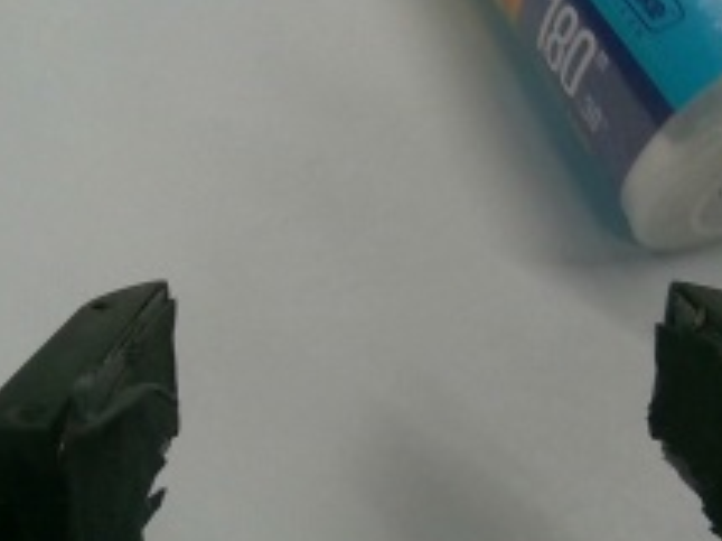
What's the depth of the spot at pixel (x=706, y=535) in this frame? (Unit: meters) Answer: The depth is 0.147 m.
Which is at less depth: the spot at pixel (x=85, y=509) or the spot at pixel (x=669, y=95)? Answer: The spot at pixel (x=85, y=509) is closer to the camera.
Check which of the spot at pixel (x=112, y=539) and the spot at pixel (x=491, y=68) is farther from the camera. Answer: The spot at pixel (x=491, y=68) is further away.
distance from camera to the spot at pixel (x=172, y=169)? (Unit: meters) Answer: It's roughly 0.184 m from the lens.
